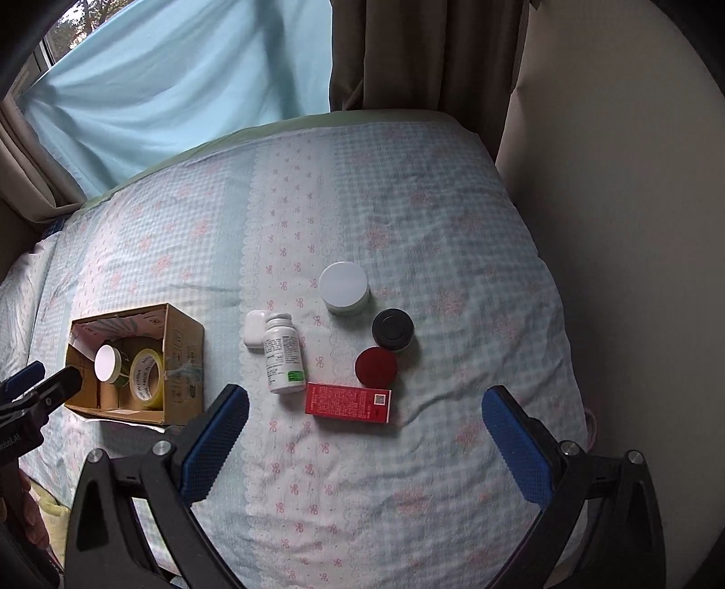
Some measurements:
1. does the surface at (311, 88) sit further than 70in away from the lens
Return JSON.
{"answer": false}
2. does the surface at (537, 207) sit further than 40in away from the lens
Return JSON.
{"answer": false}
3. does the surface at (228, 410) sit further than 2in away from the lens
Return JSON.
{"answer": true}
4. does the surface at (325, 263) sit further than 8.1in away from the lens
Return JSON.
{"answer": true}
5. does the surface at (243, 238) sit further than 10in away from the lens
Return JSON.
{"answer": true}
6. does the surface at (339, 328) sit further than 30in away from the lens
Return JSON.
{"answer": false}
